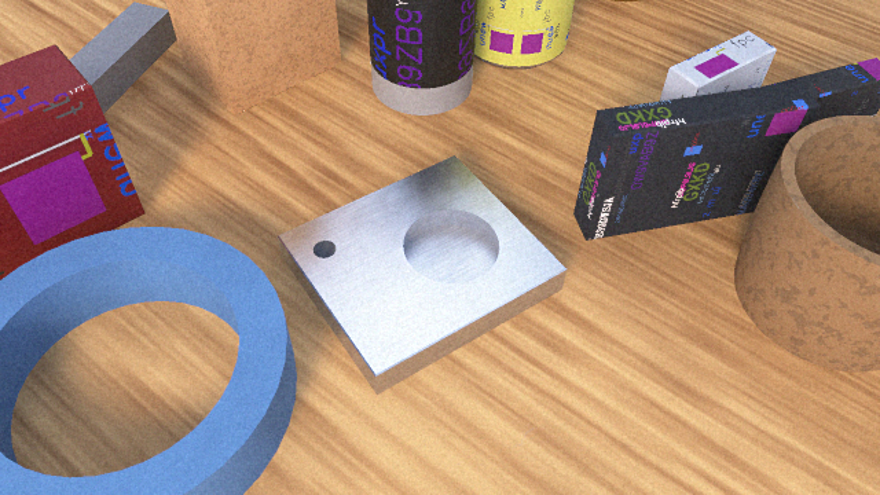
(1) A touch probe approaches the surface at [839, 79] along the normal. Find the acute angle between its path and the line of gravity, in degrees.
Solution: 0
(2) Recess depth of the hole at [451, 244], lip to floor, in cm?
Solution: 1
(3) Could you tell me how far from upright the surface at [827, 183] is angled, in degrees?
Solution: 2
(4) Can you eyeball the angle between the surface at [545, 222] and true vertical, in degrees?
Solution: 90
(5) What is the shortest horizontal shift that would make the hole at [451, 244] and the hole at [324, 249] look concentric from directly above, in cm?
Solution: 5
